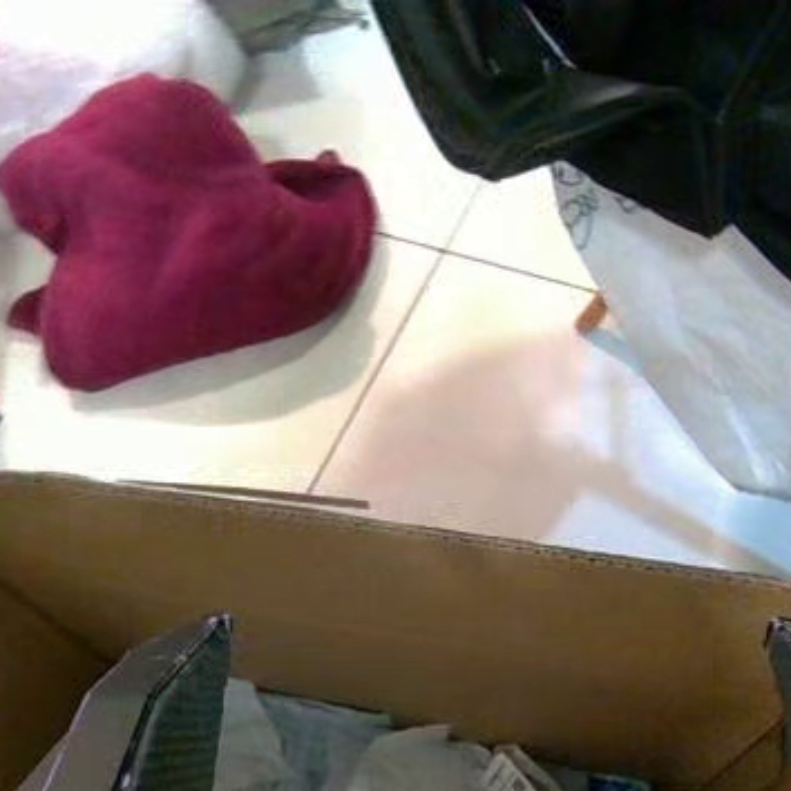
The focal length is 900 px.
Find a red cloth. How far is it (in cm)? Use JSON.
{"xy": [182, 224], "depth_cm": 85.9}
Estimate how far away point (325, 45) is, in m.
1.164
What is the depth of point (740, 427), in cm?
62.5
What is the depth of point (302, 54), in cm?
116.0
